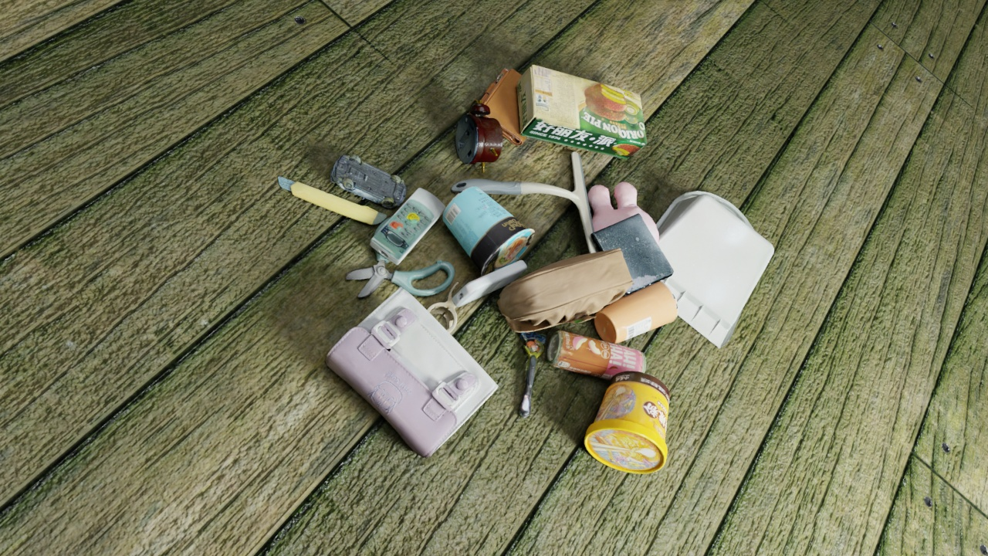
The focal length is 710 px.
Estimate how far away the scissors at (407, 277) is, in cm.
109.1
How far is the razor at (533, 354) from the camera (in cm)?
107.9
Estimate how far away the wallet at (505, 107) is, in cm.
128.4
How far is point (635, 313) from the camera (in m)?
1.116
